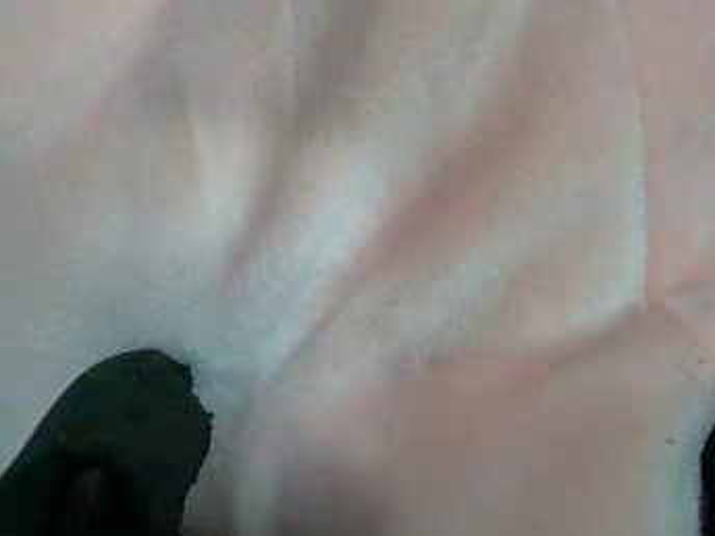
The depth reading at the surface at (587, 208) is 87 mm.
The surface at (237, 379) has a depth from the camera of 92 mm.
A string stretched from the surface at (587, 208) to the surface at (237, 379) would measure 41 mm.
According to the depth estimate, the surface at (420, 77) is 87 mm from the camera.
